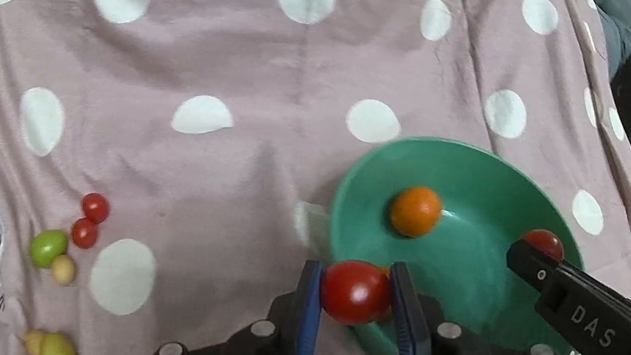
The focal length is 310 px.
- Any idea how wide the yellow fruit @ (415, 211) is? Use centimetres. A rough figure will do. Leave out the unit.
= 5
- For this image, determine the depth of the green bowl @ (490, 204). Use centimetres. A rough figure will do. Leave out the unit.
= 28
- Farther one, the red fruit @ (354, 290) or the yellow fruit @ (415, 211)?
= yellow fruit
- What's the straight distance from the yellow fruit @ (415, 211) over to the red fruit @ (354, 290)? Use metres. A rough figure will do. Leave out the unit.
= 0.16
